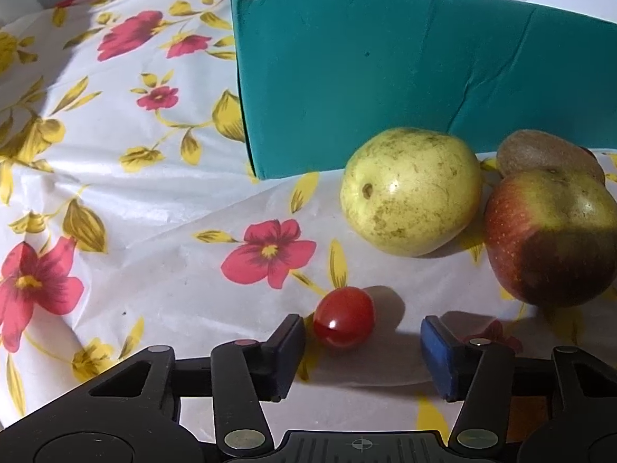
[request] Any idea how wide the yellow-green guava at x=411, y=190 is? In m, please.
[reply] 0.060m.
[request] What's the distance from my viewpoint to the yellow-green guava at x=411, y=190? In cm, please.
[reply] 15.0cm.
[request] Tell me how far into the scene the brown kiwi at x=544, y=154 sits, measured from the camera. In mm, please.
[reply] 191mm.
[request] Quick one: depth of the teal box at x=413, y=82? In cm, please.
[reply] 17.2cm.
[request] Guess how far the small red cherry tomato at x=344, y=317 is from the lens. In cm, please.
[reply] 15.1cm.
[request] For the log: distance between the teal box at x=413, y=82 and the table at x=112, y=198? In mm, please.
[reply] 175mm.
